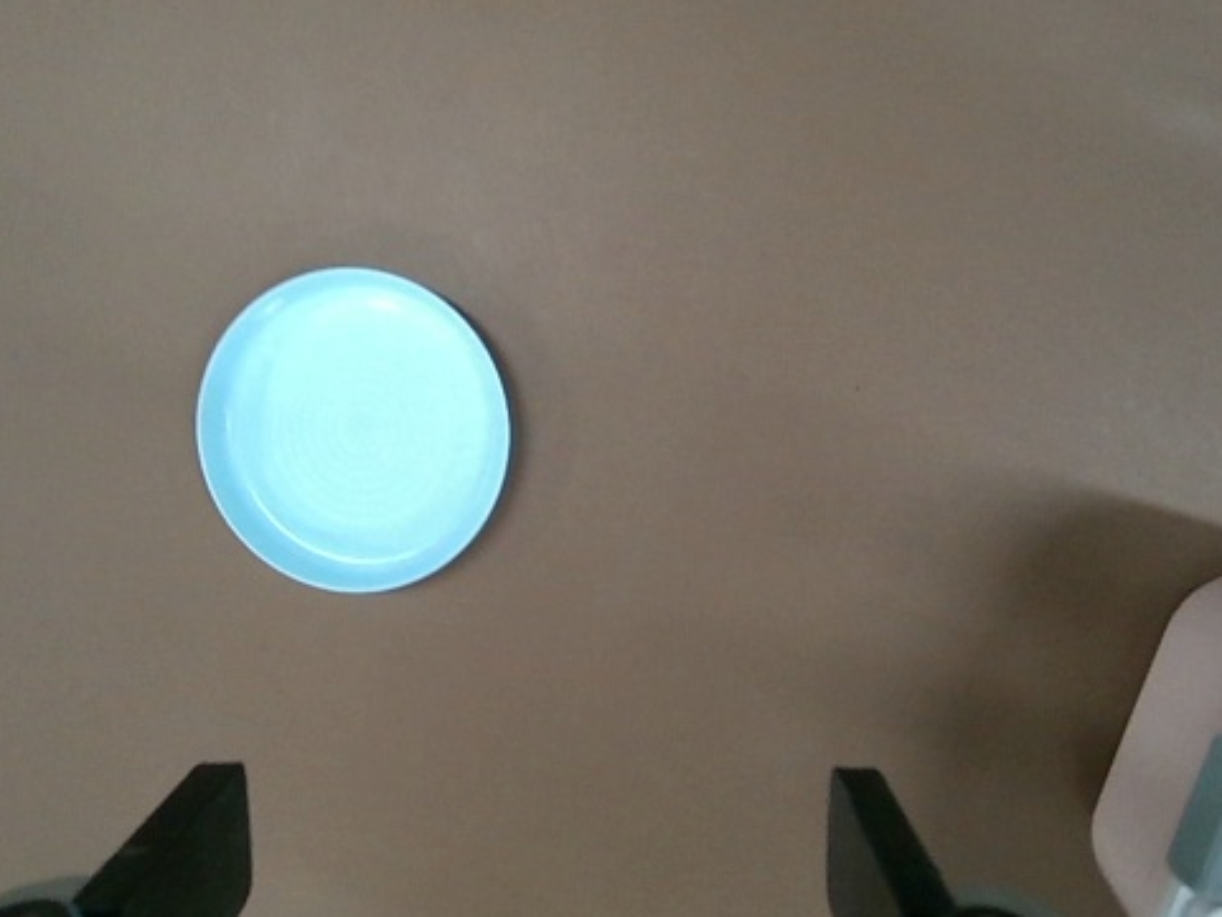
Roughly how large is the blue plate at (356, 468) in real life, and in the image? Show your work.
True span ≈ 18.6 cm
Opposite edges: (354, 267), (354, 593)
Span in pixels = 593 - 267 = 326 px
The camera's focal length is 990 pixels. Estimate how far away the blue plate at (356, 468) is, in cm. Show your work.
Depth = focal length × true span / span in pixels = 990 × 18.6 / 326 = 56.5 cm
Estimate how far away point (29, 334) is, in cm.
59.6
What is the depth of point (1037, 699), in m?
0.549
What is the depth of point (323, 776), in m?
0.598
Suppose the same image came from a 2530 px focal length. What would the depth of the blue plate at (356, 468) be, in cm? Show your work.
Depth = focal length × true span / span in pixels = 2530 × 18.6 / 326 = 144.3 cm
